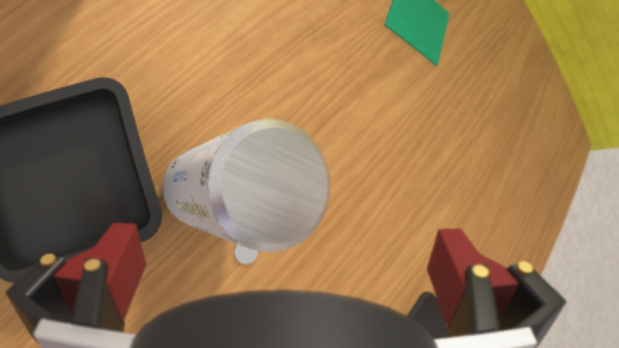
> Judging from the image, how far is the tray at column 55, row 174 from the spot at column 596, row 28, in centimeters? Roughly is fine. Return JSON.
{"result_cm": 64}
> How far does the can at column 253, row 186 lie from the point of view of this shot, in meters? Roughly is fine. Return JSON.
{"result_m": 0.15}
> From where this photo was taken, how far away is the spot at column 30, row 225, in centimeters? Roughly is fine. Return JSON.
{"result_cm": 21}
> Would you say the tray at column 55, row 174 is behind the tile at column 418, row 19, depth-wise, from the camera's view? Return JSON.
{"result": false}
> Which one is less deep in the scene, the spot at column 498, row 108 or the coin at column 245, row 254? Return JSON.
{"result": "coin at column 245, row 254"}
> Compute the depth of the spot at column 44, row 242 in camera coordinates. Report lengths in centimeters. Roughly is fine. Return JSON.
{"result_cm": 22}
